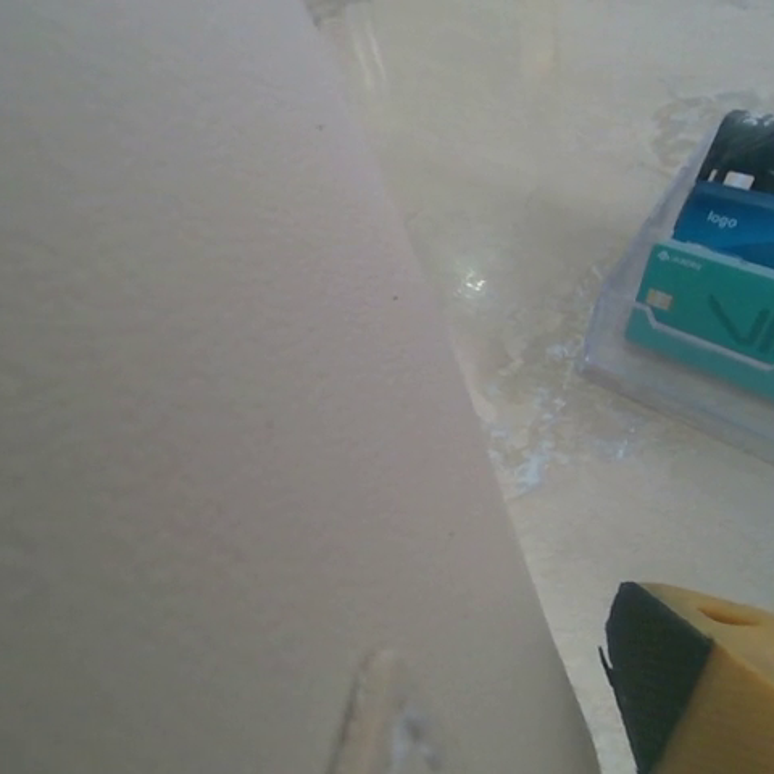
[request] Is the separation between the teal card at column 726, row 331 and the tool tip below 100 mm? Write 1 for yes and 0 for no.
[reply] 0
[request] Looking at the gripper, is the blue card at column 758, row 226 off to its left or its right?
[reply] Right
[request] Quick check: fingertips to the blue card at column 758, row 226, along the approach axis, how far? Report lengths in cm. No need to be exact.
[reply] 21 cm
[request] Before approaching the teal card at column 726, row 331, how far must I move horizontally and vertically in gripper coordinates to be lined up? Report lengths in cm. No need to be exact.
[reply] Right 19 cm / down 3 cm
